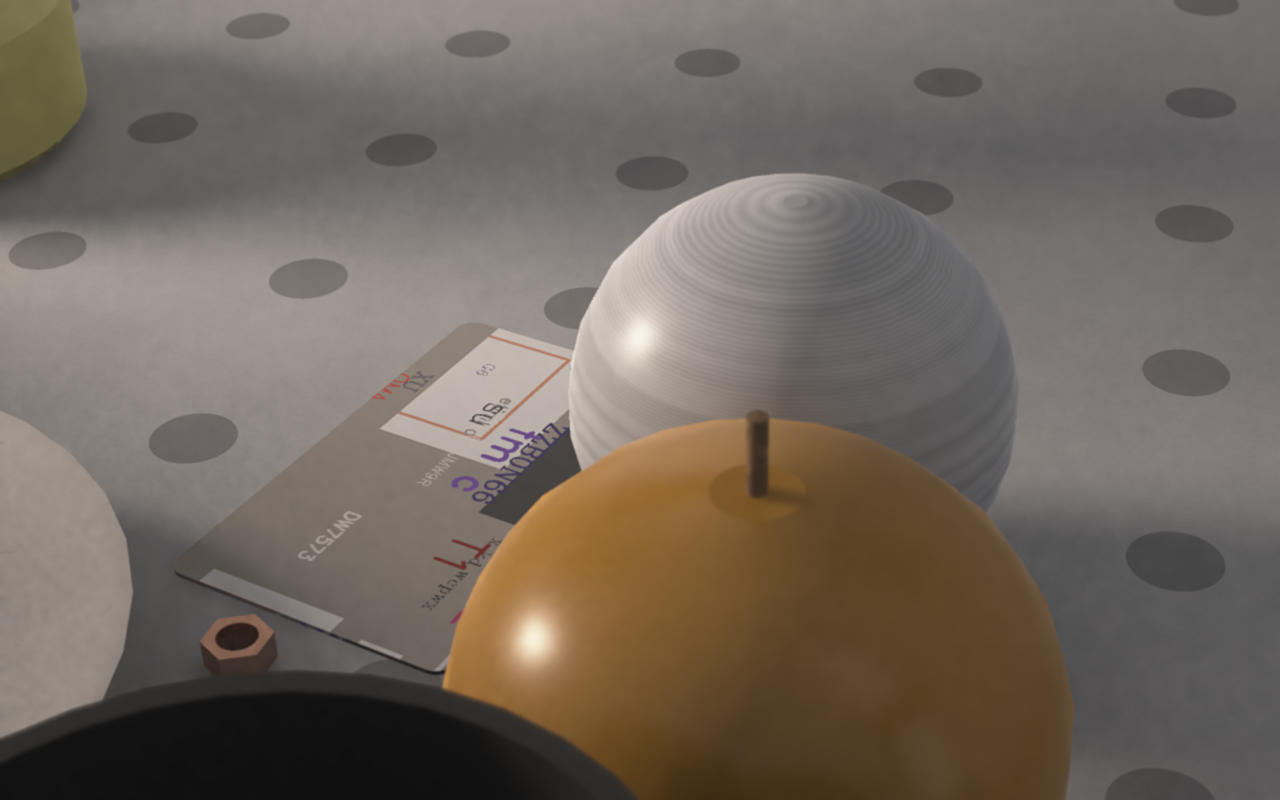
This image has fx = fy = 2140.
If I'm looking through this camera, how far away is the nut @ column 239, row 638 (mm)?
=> 325 mm
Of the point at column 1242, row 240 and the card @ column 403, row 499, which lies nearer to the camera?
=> the card @ column 403, row 499
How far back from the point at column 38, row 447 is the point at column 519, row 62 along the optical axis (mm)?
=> 159 mm
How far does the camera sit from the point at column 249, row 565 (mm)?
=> 342 mm
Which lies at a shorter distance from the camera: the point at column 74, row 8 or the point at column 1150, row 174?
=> the point at column 1150, row 174
